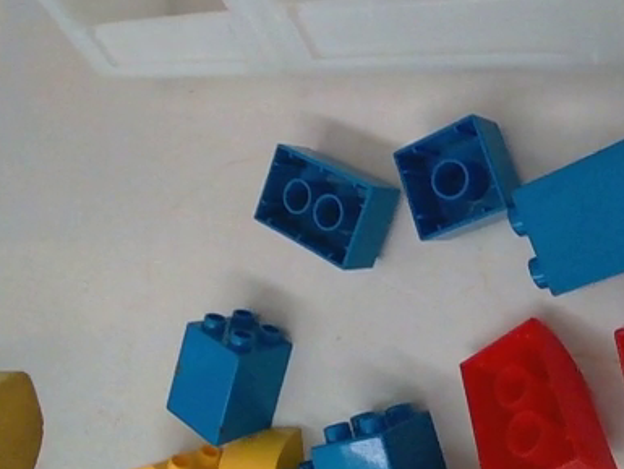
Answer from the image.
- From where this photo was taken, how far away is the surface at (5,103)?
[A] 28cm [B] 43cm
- [B]
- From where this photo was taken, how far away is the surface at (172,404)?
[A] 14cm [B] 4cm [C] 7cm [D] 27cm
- [D]
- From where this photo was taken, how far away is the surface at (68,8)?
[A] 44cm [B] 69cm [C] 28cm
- [C]
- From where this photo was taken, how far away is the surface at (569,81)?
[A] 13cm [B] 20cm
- [B]
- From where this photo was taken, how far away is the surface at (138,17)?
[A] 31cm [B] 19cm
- [A]
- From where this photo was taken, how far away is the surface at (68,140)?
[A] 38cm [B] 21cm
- [A]
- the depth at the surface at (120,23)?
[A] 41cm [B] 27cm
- [B]
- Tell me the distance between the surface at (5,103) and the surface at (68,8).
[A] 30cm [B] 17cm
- [B]
